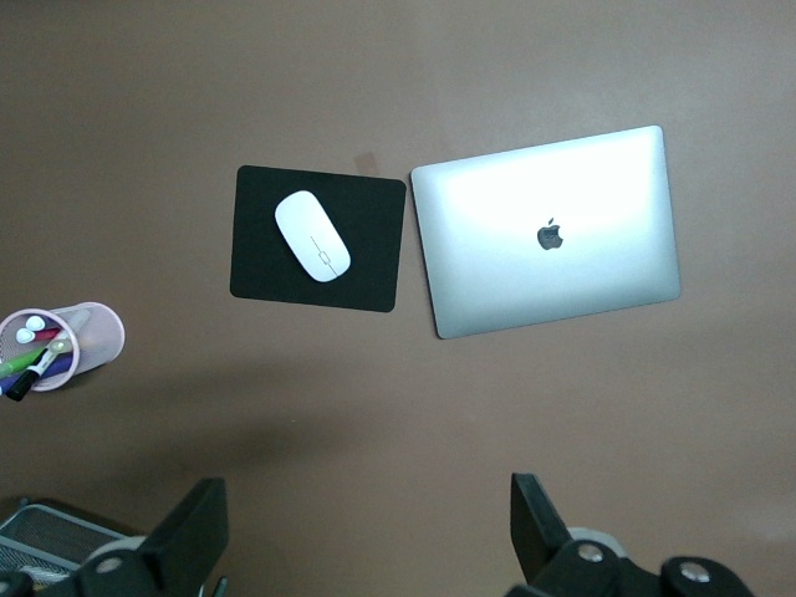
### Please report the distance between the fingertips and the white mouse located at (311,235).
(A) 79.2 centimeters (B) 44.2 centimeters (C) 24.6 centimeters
B

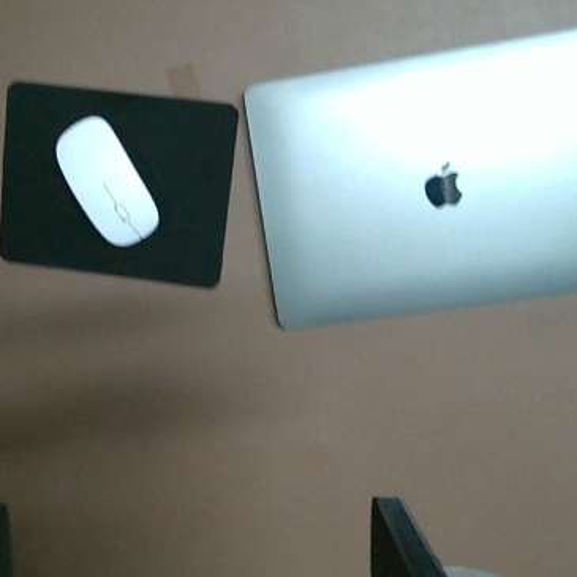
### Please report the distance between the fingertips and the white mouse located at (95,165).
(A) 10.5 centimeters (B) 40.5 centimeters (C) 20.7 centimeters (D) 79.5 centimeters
B

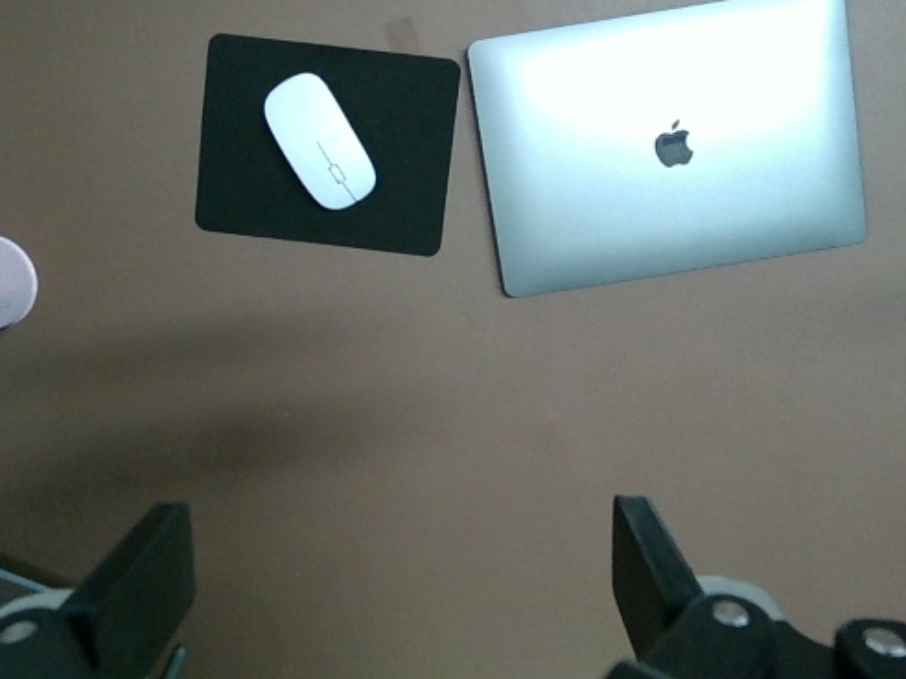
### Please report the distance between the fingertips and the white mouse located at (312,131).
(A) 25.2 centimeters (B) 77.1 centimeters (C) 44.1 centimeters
C

